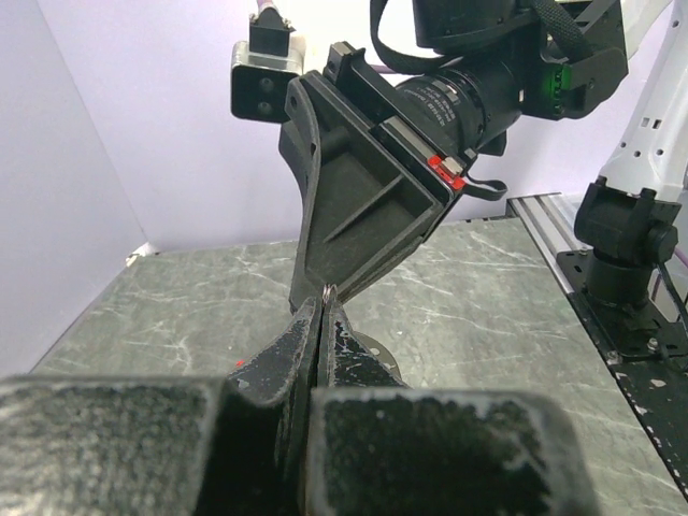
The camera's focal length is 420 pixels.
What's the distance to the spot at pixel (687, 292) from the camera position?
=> 49.3 cm
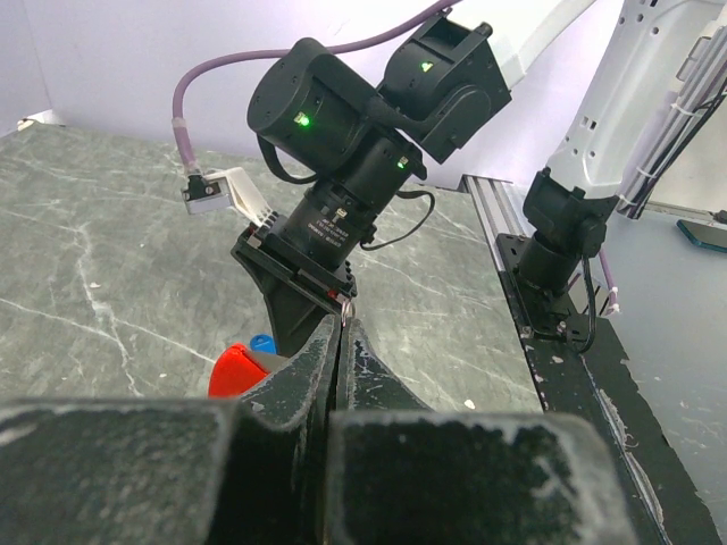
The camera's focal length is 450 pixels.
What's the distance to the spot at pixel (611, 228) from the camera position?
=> 73.4 cm
